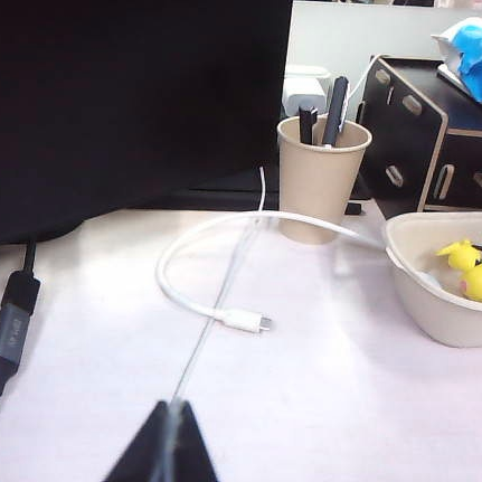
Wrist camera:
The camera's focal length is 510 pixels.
fingertip advance needed to reach the box @ column 441, row 154:
296 millimetres.
the box @ column 441, row 154 side relative to gripper (left/right):
Right.
